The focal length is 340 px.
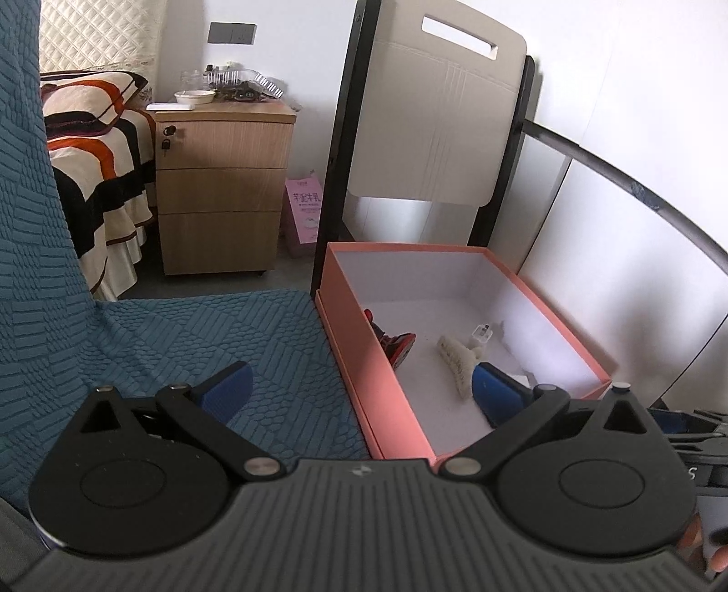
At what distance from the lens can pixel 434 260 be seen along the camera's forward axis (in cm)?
57.2

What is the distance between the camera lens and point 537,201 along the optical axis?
0.538 meters

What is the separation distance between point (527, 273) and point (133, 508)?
0.646 m

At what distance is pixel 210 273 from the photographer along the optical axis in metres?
1.147

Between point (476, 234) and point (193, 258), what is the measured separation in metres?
0.893

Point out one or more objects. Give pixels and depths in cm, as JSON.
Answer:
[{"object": "striped orange-black-cream cover", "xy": [98, 150], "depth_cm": 53.5}, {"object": "wooden three-drawer nightstand", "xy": [221, 181], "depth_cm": 92.2}]

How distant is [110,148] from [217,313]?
21.27 inches

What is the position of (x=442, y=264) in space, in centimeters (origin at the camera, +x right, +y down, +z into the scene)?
(13.7, -3.4, 58.4)

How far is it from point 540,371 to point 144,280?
1197mm

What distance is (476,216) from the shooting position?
642mm

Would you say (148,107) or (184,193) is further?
(184,193)

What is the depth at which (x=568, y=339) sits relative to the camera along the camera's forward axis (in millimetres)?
430

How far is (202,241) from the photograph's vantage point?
1022 mm

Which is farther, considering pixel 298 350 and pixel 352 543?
pixel 298 350

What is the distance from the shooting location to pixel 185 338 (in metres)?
0.428

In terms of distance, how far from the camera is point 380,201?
118.1 centimetres

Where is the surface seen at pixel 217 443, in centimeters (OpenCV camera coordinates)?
(-3.2, 3.5, 6.4)

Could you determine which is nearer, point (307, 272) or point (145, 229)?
point (145, 229)
